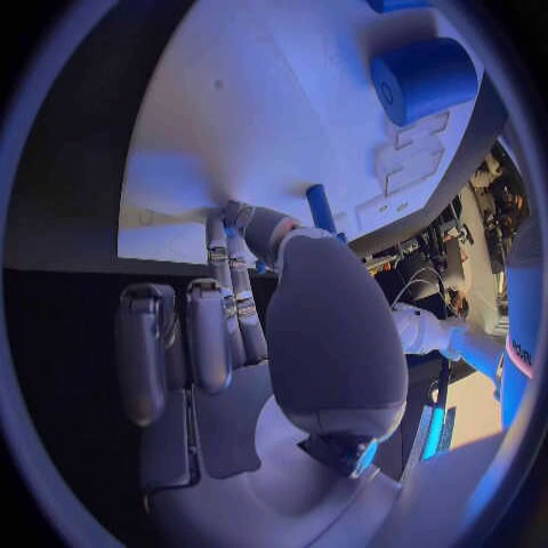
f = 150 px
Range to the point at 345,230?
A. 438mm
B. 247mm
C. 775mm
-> B
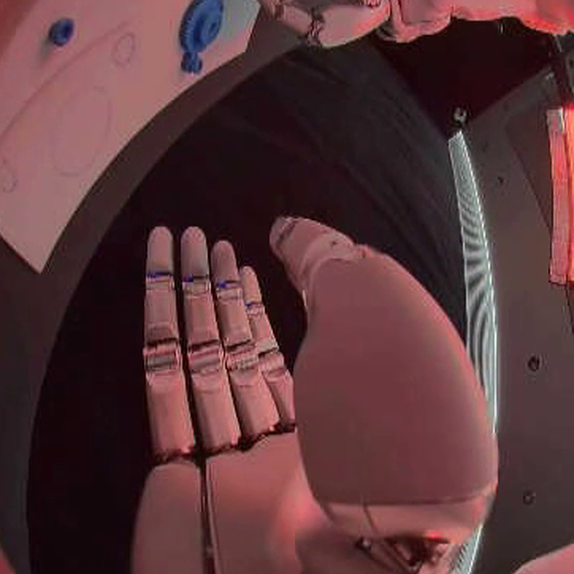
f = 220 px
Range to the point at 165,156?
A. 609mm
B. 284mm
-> B
